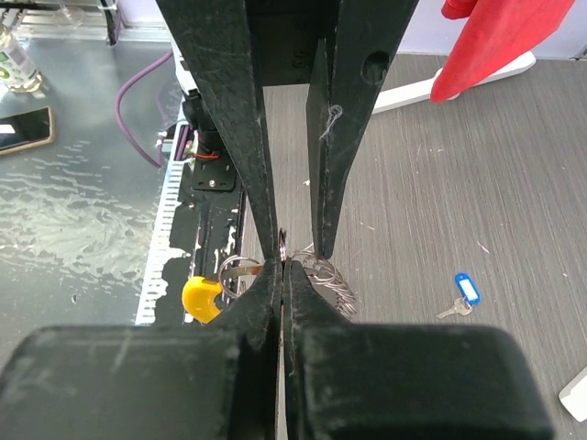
Q1. How much is the distance from the spot at 515,143 to the spot at 256,76? (Unit: cm) Round it.
A1. 68

Q2. How much is the distance from the blue key located at 465,291 to the spot at 472,320? (Unit: cm) Round it.
A2. 4

Q3. How much is the distance from the spot at 451,272 to the yellow tag located at 200,299? (Unit: cm) Round it.
A3. 45

